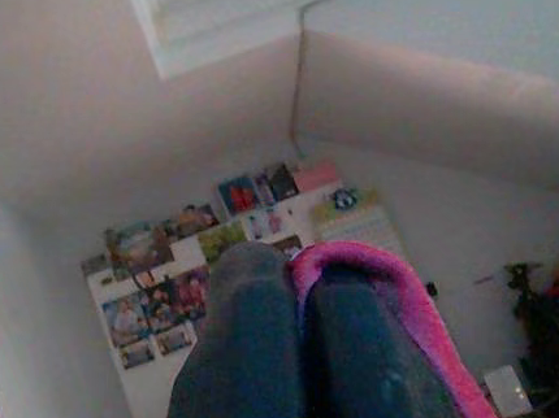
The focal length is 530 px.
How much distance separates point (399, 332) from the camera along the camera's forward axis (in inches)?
2.72

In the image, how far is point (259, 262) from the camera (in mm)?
79

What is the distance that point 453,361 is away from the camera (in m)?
0.075

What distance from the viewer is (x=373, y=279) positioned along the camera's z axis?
0.081 metres

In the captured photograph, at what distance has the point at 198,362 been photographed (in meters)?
0.064

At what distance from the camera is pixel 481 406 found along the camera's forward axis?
71 millimetres

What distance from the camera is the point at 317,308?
0.070 m
